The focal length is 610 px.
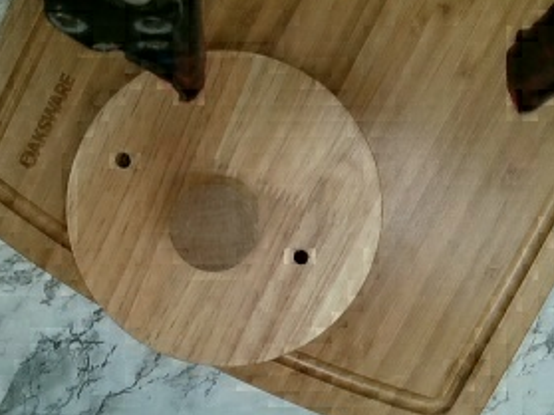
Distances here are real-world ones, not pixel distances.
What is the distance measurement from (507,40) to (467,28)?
0.019 metres

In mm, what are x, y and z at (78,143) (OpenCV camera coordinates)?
(-97, -31, 294)

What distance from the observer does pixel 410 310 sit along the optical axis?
0.306 meters

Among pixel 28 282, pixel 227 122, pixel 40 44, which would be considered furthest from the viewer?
pixel 28 282

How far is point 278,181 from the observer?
27.3 cm

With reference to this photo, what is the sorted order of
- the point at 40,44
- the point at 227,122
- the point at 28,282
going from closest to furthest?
the point at 227,122 < the point at 40,44 < the point at 28,282

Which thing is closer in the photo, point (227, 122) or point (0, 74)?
point (227, 122)

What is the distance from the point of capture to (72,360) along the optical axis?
0.319m

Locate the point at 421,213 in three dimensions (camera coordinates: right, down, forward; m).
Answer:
(0.070, 0.003, 0.302)

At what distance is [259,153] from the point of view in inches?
10.73

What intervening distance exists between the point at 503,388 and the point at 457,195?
0.109 metres

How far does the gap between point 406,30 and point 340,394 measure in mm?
180

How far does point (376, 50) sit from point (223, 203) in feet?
0.428

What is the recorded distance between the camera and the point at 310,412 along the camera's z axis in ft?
1.072

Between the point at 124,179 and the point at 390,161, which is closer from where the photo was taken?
the point at 124,179

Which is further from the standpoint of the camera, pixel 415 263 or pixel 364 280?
pixel 415 263

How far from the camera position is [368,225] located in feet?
0.906

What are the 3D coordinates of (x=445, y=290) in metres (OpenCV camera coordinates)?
(0.082, 0.041, 0.306)

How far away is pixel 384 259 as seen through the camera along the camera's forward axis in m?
0.303

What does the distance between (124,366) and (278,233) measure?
0.390 ft

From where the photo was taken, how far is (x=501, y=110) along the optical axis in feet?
0.985

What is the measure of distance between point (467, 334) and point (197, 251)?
0.162m

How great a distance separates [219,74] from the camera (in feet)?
0.886
